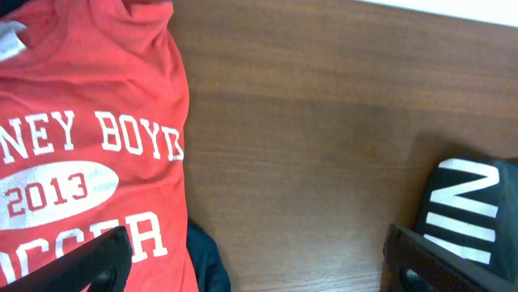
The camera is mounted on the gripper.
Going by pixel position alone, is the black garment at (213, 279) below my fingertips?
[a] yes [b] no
[a] yes
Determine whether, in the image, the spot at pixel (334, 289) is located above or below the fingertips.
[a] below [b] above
[a] below
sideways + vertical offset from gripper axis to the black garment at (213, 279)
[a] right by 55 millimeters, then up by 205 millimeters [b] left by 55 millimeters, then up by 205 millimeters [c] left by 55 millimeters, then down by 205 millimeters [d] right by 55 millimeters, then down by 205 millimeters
[c] left by 55 millimeters, then down by 205 millimeters
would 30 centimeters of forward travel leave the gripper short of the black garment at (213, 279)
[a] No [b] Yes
[a] No
